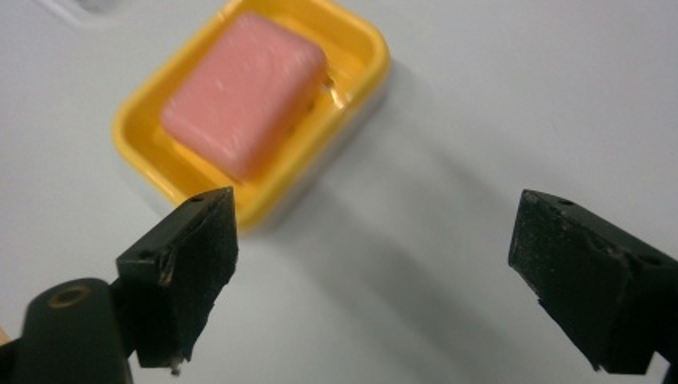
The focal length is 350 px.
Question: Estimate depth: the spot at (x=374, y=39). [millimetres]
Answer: Roughly 173 mm.

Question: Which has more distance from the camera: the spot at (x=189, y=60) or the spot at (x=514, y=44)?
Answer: The spot at (x=514, y=44).

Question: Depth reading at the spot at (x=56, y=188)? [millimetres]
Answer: Roughly 201 mm.

